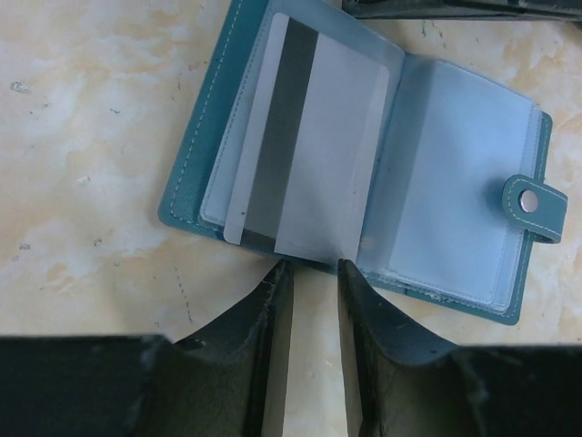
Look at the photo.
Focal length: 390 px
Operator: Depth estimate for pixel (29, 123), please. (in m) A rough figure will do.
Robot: Maybe 0.14 metres.
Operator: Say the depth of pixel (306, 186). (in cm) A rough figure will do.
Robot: Depth: 15 centimetres.
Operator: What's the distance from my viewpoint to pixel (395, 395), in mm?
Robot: Pixel (395, 395) sits about 61 millimetres away.
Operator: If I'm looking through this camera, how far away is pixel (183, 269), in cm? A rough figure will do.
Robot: The depth is 15 centimetres.
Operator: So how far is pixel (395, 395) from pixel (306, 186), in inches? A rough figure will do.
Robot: My estimate is 4 inches.
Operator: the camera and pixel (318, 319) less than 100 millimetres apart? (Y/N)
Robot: N.
